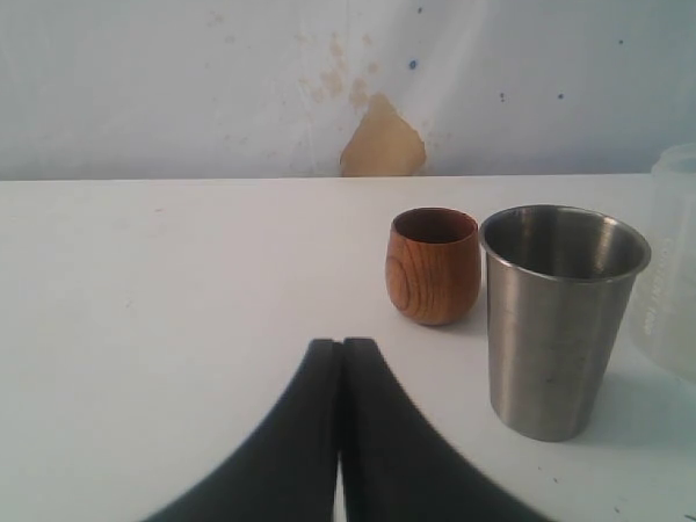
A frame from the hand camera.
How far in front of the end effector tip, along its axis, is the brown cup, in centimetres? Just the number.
26.7
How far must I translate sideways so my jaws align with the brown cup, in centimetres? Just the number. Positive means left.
-7.0
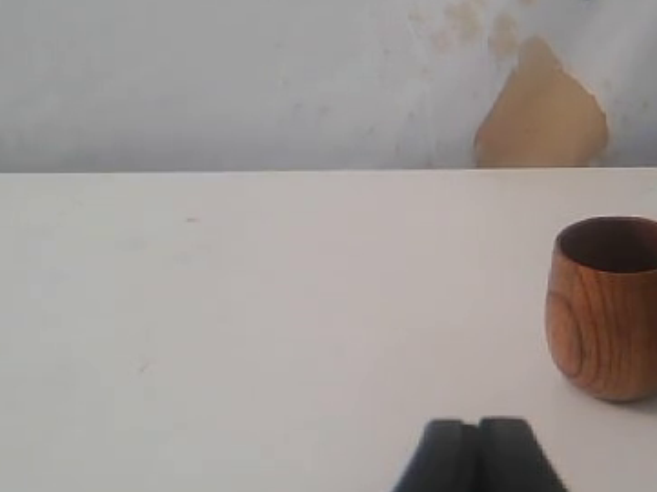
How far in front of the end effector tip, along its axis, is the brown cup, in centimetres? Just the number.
26.7
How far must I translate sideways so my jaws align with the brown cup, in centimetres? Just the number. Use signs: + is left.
-7.0
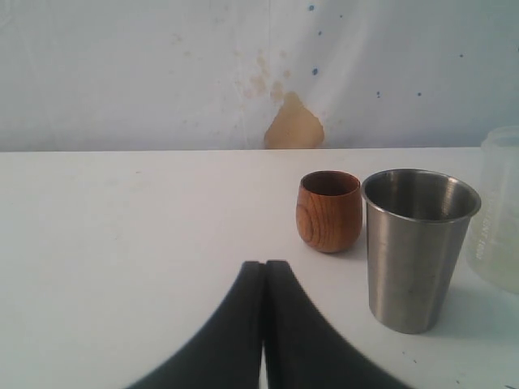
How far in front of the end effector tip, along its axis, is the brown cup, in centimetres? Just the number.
26.8
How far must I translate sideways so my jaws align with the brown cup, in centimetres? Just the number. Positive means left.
-7.0
